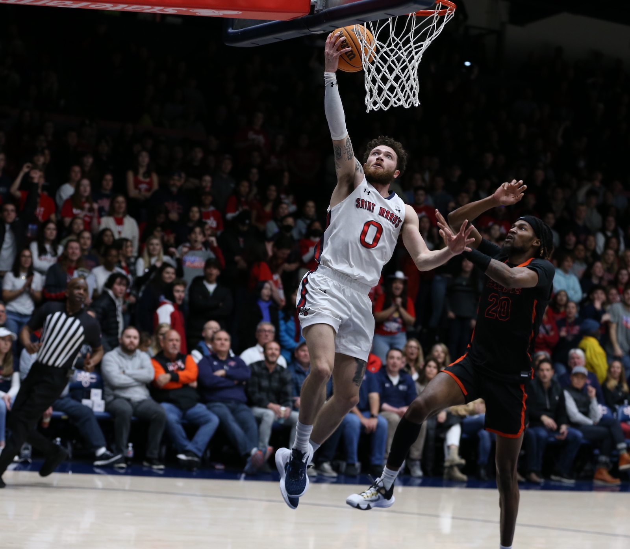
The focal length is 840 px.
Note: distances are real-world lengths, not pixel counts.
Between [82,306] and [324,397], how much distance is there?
439 cm

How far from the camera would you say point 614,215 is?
15609mm

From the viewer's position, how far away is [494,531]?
323 inches

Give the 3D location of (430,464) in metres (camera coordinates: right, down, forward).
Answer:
(1.59, 2.63, 11.59)

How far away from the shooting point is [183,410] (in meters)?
10.6

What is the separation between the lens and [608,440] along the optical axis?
1239cm

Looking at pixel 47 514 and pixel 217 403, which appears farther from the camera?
pixel 217 403

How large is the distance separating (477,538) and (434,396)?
8.12ft

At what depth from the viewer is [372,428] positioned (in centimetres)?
1111

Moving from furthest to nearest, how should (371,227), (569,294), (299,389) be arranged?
(569,294) → (299,389) → (371,227)

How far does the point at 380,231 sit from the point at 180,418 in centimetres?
567

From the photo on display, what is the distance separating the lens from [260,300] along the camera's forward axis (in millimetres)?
11672

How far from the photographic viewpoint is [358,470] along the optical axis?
36.5 ft

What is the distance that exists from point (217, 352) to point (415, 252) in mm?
5519

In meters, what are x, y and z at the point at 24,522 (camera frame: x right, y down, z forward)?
(-2.47, 2.11, 7.13)

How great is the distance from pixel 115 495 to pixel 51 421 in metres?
2.45

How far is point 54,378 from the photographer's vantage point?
8867mm

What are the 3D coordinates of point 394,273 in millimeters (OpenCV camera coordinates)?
(1261, -13, 13336)

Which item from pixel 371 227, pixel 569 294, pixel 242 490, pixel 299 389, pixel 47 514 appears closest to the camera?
pixel 371 227

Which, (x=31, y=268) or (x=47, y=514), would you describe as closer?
(x=47, y=514)

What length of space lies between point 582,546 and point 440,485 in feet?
11.1

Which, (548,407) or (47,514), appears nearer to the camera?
(47,514)

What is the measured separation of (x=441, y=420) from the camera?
11.5 metres
